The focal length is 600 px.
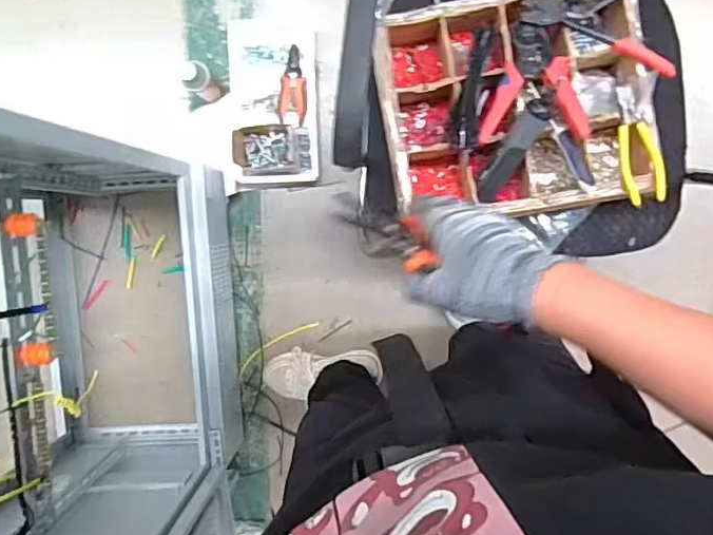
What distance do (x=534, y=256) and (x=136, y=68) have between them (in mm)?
1131

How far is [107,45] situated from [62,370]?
69.2 centimetres

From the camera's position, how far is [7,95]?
1.262 metres

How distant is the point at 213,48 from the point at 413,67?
0.596m

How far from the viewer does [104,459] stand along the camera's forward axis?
1190 millimetres

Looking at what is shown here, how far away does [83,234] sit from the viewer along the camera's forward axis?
129.4 centimetres

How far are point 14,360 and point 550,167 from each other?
0.811 meters

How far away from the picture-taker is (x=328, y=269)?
1.286m

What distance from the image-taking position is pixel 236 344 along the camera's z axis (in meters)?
1.290

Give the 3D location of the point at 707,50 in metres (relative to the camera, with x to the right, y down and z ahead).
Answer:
(0.708, -0.438, 1.198)

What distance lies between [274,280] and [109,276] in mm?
359

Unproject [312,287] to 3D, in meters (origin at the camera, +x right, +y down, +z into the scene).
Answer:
(-0.095, 0.043, 1.293)

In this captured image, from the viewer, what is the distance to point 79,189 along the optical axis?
1104 mm

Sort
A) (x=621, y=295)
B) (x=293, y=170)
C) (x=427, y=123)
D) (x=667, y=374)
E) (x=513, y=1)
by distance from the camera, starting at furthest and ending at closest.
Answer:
(x=293, y=170)
(x=427, y=123)
(x=513, y=1)
(x=621, y=295)
(x=667, y=374)

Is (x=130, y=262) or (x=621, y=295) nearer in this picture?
(x=621, y=295)

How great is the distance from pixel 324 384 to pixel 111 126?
2.326 feet

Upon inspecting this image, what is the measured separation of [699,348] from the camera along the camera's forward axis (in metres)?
0.331

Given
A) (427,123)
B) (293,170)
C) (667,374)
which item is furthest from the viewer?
(293,170)

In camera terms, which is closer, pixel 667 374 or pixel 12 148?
pixel 667 374

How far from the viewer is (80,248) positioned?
1.295 meters

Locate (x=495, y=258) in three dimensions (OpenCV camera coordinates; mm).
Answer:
(96, -7, 411)

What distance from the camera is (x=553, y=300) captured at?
0.380 m

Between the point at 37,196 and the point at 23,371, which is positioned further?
the point at 37,196
